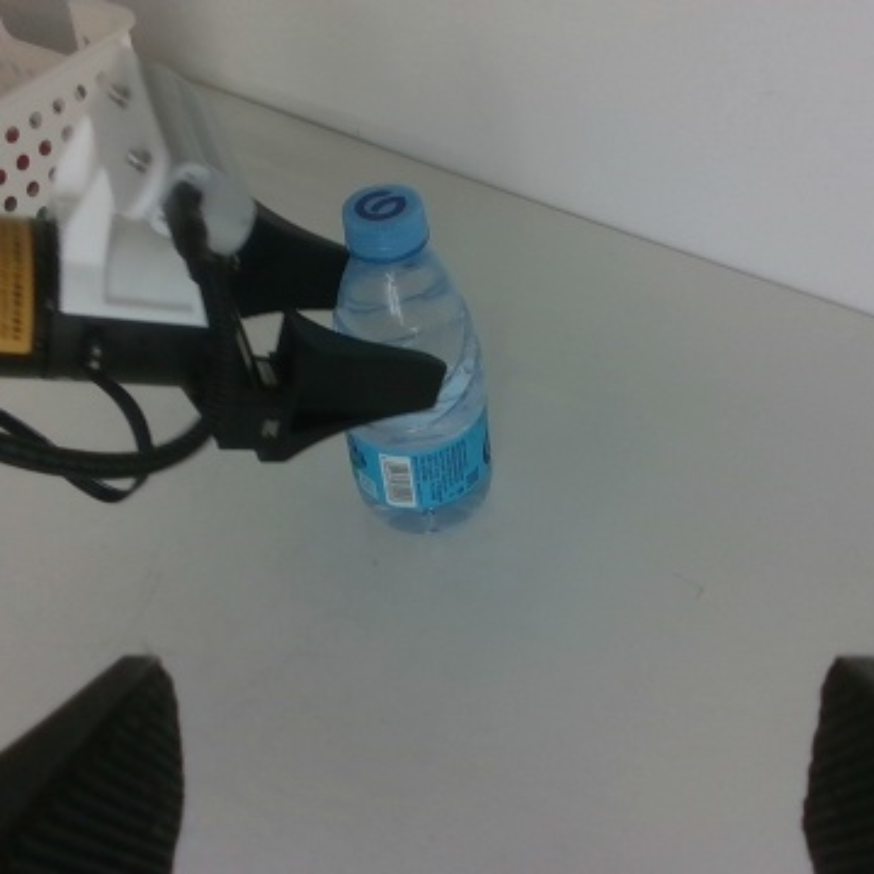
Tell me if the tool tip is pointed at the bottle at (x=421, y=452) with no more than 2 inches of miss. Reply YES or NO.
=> NO
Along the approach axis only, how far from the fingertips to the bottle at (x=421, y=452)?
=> 33.8 centimetres
